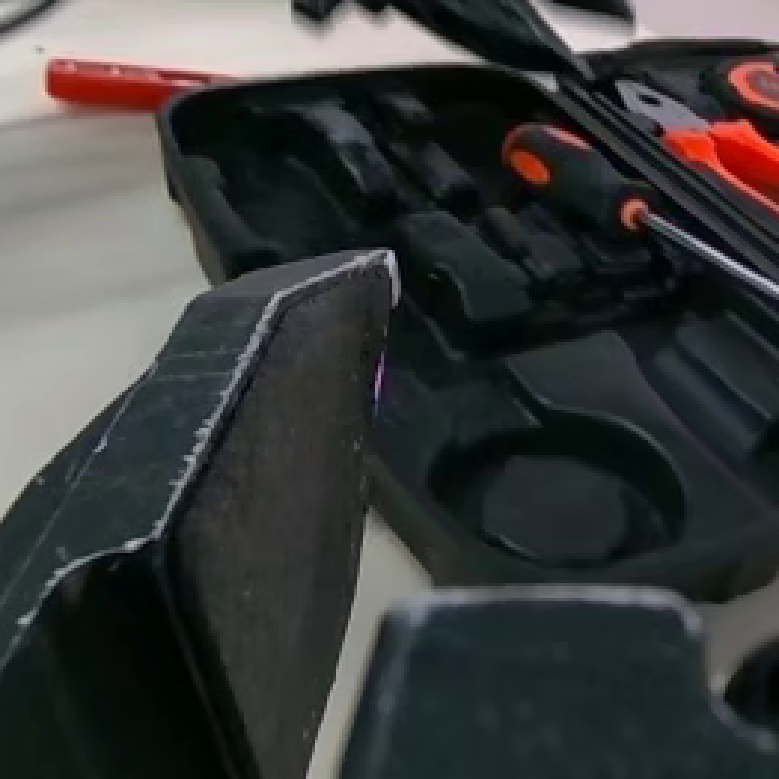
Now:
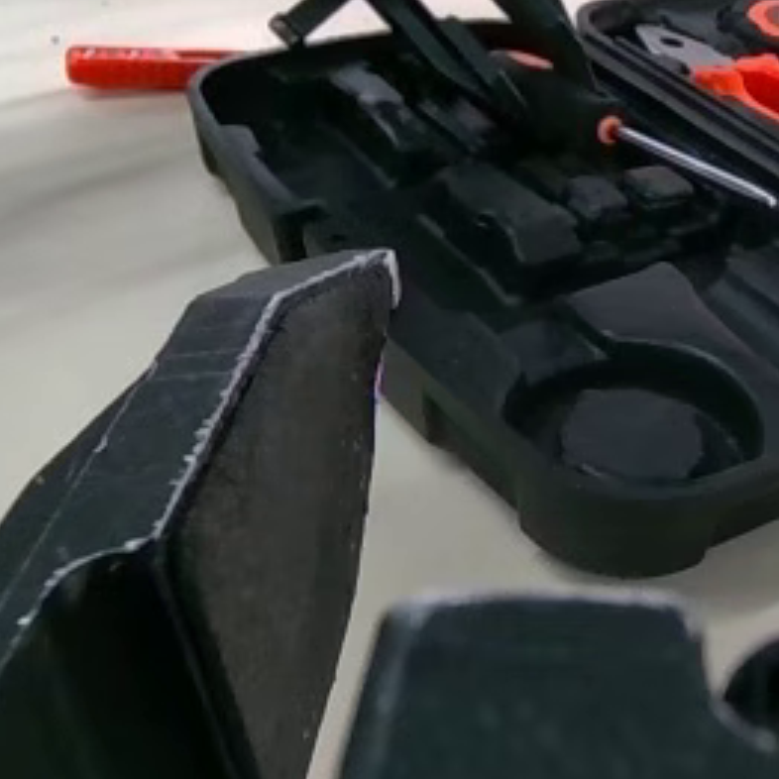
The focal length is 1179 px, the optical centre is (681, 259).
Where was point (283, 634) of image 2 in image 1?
on the gripper
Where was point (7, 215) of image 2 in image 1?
out of view
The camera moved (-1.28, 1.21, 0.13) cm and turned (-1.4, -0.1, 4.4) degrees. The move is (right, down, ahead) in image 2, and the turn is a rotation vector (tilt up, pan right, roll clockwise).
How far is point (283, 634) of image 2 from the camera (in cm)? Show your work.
Match in image 1: it moves with the camera, so can't triangulate
Depth by eye ≈ 7.0 cm
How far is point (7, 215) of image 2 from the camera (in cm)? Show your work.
Match in image 1: out of view, so can't triangulate
Depth by eye ≈ 34.5 cm
